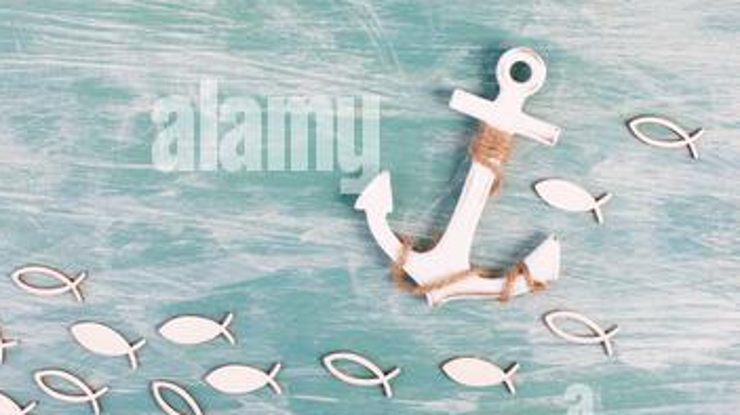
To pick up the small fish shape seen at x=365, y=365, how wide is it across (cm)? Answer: 1.2 cm
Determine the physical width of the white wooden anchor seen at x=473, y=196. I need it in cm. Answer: 8.3 cm
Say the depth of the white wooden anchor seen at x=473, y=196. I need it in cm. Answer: 79.3 cm
